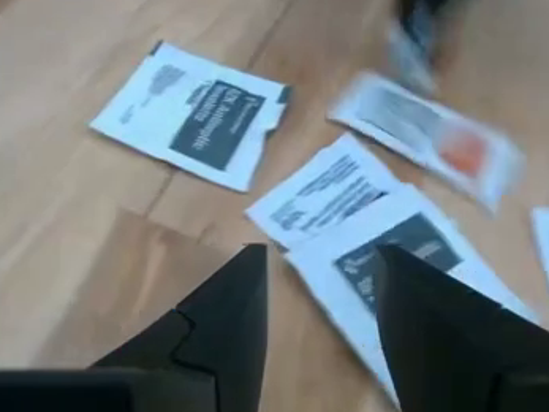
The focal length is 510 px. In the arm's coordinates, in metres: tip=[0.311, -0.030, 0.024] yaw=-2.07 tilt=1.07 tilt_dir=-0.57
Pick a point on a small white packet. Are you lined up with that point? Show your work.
Small white packet: at (448, 143)
Where the gripper would land if it went straight down: (300, 338)
Error right in the picture ~ 0.056 m
Error up in the picture ~ 0.076 m
Picture right, in the arm's axes = (cos(yaw), sin(yaw)) = (cos(-2.07), sin(-2.07)) = (-0.479, -0.878)
Picture up, in the arm's axes = (-sin(yaw), cos(yaw)) = (0.878, -0.479)
Move = error right * picture right + error up * picture up = 0.056 * (-0.479, -0.878) + 0.076 * (0.878, -0.479) = (0.040, -0.086) m
Goal = tip + move = (0.311, -0.030) + (0.040, -0.086) = (0.351, -0.116) m
Length of the move = sqrt(0.040**2 + (-0.086)**2) = 0.095 m
Lined up (within 0.02 m)? 0.095 >= 0.02, so no
